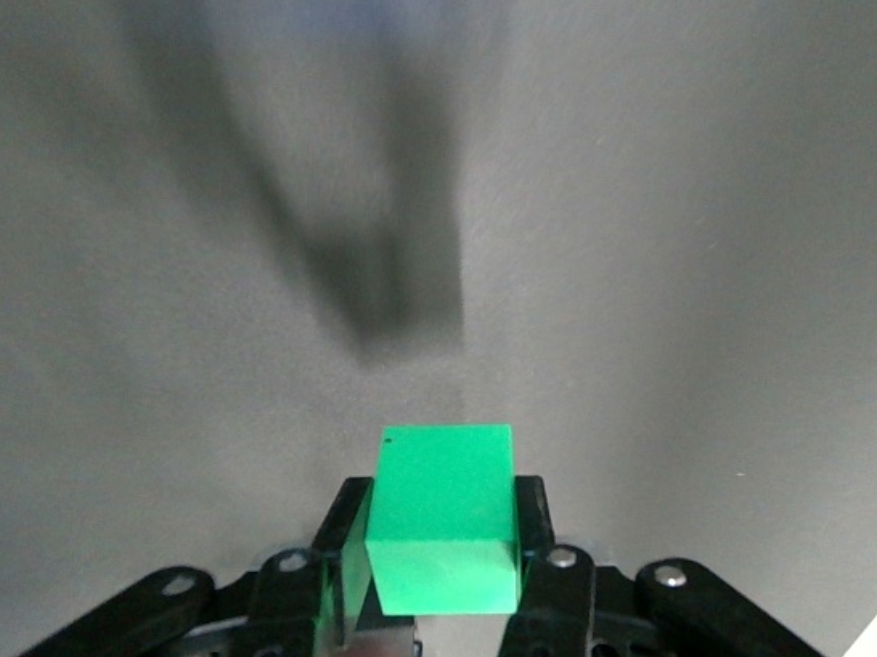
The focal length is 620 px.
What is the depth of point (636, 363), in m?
0.228
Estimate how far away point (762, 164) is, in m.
0.187
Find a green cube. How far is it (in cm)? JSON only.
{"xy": [440, 538], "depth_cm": 14.0}
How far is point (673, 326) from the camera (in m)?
0.220
